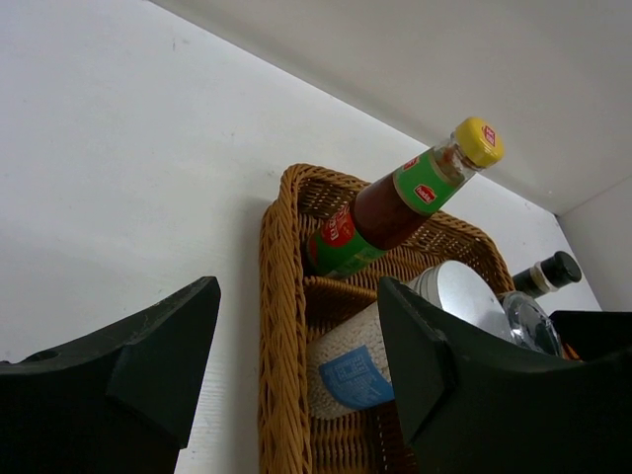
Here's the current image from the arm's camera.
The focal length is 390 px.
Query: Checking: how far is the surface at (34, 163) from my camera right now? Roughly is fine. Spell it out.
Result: twenty-eight centimetres
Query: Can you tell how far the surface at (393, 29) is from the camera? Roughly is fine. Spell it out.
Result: fifty-two centimetres
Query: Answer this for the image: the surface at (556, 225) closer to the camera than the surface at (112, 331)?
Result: no
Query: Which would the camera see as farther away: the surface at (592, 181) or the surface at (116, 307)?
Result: the surface at (592, 181)
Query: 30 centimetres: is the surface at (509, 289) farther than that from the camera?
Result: yes
